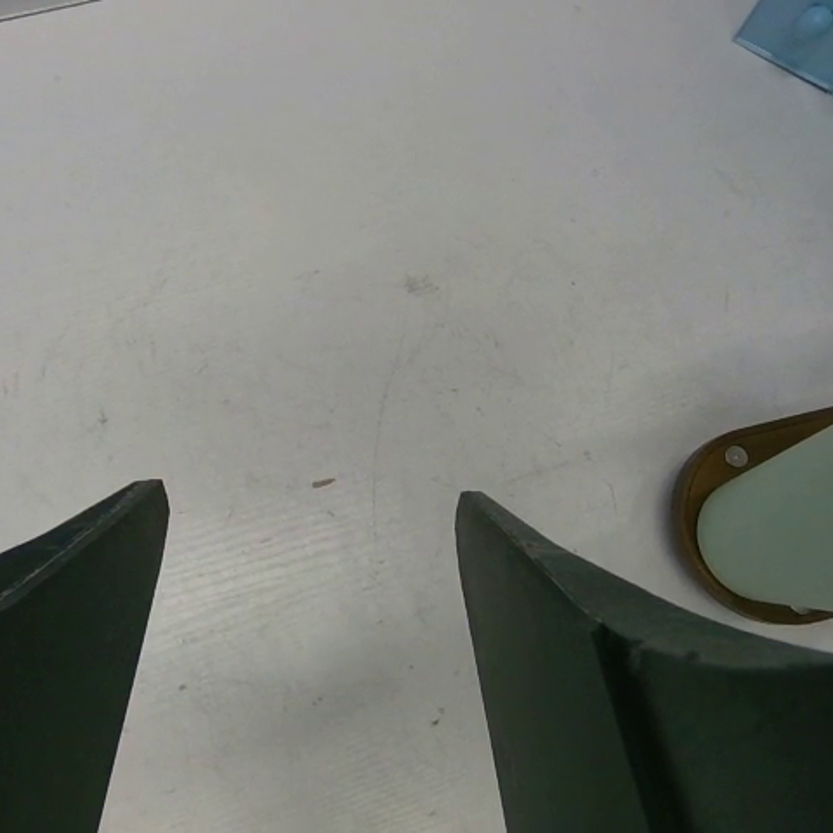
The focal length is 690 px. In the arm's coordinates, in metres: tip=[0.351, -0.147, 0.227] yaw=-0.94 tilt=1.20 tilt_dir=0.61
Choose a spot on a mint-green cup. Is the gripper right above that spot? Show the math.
Mint-green cup: at (792, 533)
Where the gripper would land: (304, 585)
Error right in the image ≈ 0.187 m
Error up in the image ≈ 0.015 m
Image right, in the arm's axes = (cos(yaw), sin(yaw)) = (cos(-0.94), sin(-0.94)) = (0.590, -0.808)
Image up, in the arm's axes = (-sin(yaw), cos(yaw)) = (0.808, 0.590)
Move = error right · image right + error up · image up = 0.187 · (0.590, -0.808) + 0.015 · (0.808, 0.590) = (0.122, -0.142) m
Target = tip + move = (0.351, -0.147) + (0.122, -0.142) = (0.473, -0.289) m
Length of the move = √(0.122² + (-0.142)²) = 0.187 m
Lined up (within 0.02 m)? 0.187 ≥ 0.02, so no
